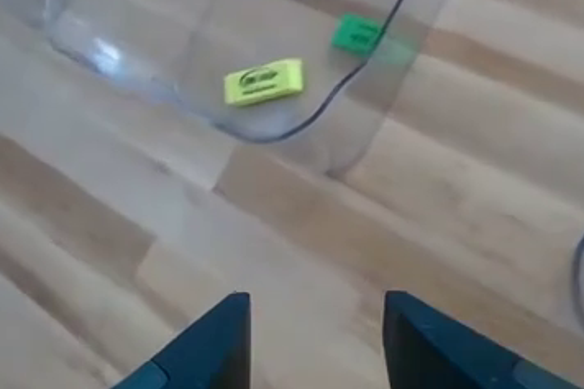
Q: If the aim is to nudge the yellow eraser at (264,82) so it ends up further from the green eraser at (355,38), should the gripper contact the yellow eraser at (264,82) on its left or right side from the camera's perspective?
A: Right
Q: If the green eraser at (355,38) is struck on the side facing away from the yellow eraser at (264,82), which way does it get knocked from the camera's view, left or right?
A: Left
